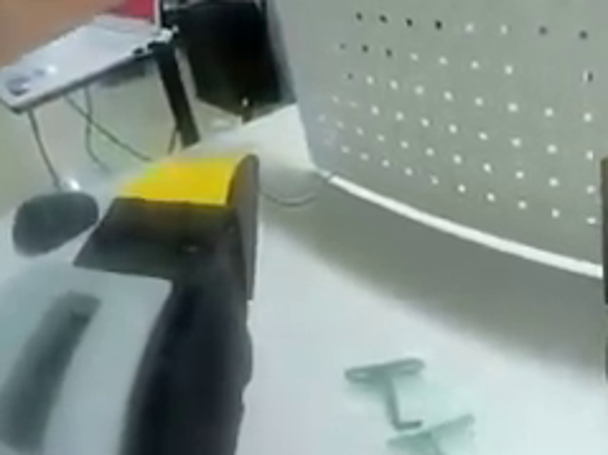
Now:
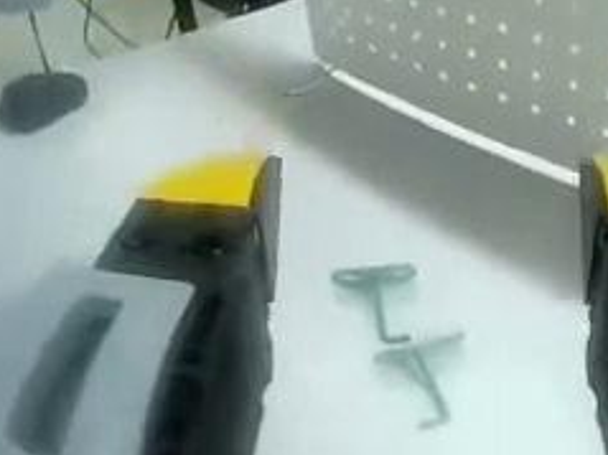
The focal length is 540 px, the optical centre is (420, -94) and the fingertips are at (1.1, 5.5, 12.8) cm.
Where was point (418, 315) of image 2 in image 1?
[430, 403]
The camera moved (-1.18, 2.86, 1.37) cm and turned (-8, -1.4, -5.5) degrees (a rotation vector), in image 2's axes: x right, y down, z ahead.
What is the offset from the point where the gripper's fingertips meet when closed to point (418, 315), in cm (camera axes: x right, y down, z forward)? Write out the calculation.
In image 1: (430, 403)
Lens distortion: too large to triangulate
Depth: about 21.3 cm
Right of the camera: about -0.1 cm
Down from the camera: about 20.5 cm
From the fingertips = (right, down, depth) - fingertips = (-0.1, 20.5, 21.3) - (1.1, 5.5, 12.8) = (-1.2, 15.0, 8.5) cm
Between the fingers? no
